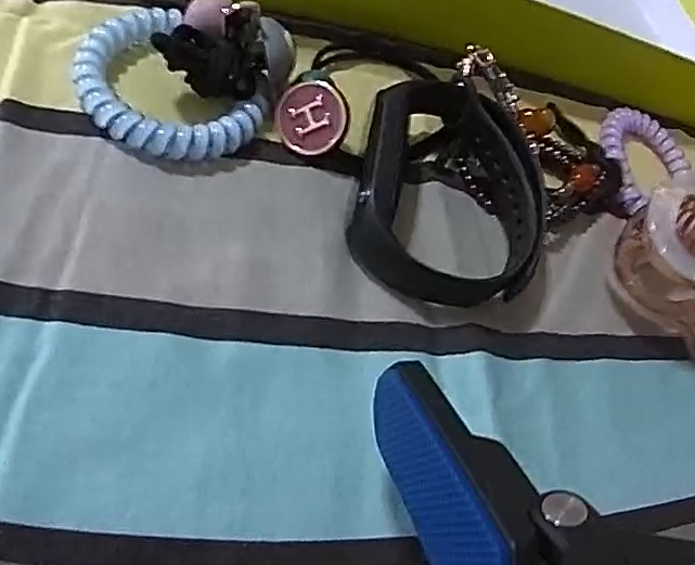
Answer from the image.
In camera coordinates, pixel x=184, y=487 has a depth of 12.7 centimeters.
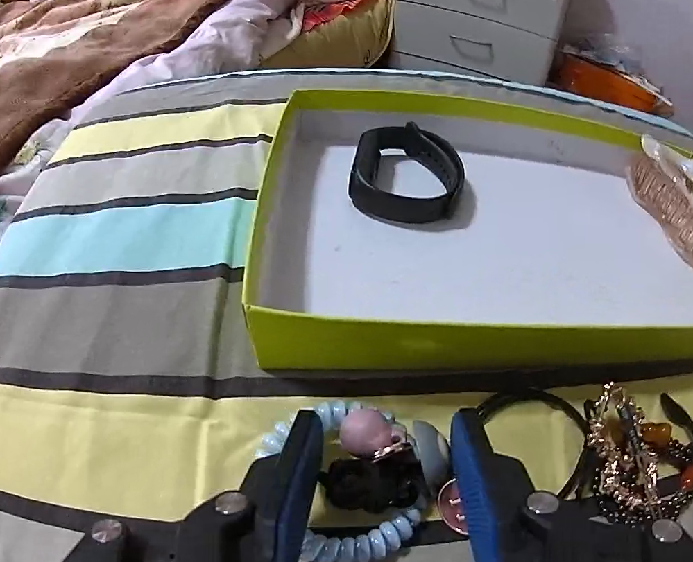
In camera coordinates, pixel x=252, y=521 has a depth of 7.2 centimeters.
